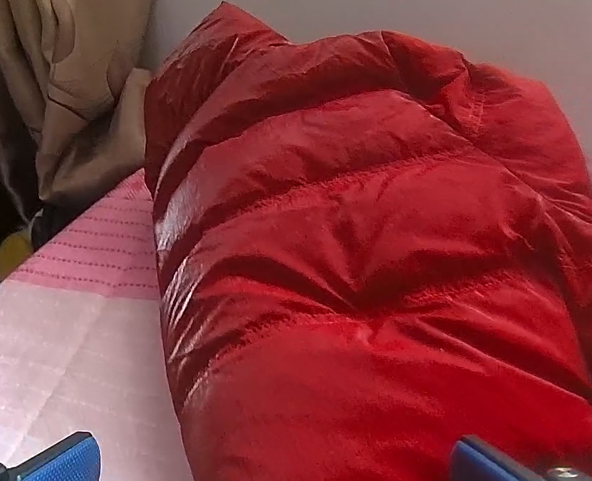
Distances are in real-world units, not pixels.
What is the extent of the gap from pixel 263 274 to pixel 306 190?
6.4 centimetres

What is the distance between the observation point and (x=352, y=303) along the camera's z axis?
0.253 m

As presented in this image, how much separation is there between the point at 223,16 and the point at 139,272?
0.274m

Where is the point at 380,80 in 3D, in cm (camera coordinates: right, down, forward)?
(5.9, -11.4, 35.9)

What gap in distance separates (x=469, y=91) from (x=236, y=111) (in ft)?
0.568

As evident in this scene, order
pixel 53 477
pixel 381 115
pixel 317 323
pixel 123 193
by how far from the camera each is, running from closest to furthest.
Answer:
1. pixel 53 477
2. pixel 317 323
3. pixel 381 115
4. pixel 123 193

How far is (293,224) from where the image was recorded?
28.8cm

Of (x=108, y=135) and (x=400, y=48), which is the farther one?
(x=108, y=135)

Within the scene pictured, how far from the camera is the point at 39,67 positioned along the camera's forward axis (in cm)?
73.4

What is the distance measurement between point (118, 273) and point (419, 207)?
285 mm

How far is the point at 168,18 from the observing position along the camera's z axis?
75.1 cm

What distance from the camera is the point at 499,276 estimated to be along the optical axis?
244 mm

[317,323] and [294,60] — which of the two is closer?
[317,323]

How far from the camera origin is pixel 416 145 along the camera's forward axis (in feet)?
0.999

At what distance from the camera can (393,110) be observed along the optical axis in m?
0.324

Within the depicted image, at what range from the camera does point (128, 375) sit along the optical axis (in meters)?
0.351

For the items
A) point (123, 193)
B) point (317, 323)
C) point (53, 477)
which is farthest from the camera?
point (123, 193)

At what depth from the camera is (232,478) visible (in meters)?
0.208

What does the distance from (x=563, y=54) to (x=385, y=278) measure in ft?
1.501

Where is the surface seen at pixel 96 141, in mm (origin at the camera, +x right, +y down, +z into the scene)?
(-286, -150, 722)

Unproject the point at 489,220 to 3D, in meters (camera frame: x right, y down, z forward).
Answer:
(0.099, -0.012, 0.259)

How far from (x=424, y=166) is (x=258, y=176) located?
102mm

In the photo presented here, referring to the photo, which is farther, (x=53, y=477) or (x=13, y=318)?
(x=13, y=318)
